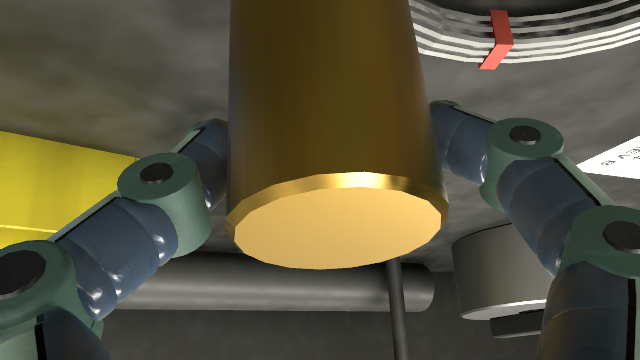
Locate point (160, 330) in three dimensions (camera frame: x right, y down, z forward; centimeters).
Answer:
(-19.4, 18.3, 64.6)

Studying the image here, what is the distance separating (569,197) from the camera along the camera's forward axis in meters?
0.066

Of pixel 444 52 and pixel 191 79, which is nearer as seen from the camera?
pixel 444 52

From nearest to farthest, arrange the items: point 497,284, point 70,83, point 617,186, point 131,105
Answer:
point 70,83 → point 131,105 → point 617,186 → point 497,284

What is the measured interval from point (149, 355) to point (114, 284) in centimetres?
62.3

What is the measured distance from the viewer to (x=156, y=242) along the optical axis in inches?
2.81

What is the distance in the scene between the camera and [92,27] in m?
0.239

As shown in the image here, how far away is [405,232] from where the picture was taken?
0.081m

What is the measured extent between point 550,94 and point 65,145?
309mm

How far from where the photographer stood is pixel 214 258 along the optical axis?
24.66 inches

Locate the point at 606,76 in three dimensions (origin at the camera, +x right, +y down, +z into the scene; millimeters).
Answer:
(164, -59, 304)

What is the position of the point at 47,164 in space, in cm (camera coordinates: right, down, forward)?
(-17.3, -1.0, 33.8)

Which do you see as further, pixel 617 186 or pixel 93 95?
pixel 617 186

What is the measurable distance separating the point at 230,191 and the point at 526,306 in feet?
1.918

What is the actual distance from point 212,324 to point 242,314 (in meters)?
0.042

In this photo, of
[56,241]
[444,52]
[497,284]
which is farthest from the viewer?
[497,284]

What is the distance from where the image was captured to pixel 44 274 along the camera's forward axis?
0.061 metres

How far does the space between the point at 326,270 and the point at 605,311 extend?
640 millimetres

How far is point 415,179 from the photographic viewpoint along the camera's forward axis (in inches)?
2.74

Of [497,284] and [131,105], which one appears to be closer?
[131,105]

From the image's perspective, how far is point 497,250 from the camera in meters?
0.599

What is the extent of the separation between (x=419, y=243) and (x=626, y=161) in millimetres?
420

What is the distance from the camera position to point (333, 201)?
0.070 m
